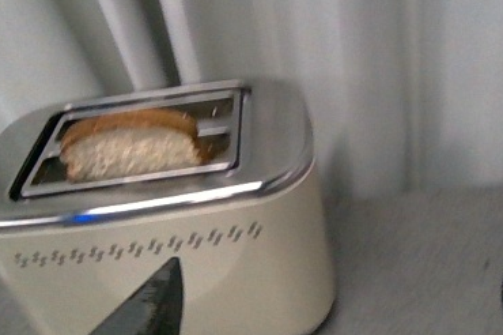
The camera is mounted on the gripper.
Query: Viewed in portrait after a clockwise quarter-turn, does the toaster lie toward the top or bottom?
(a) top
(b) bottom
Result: (a)
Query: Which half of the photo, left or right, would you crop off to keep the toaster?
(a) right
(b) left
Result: (a)
